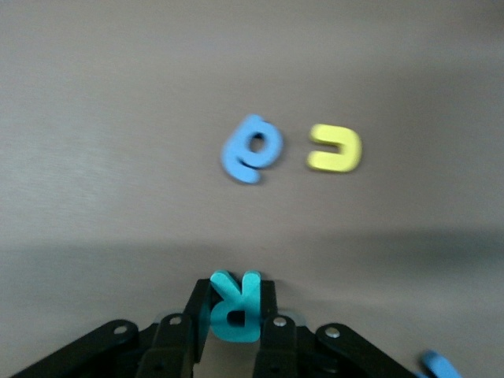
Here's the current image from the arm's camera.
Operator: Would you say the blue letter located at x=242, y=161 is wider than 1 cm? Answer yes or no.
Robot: Yes.
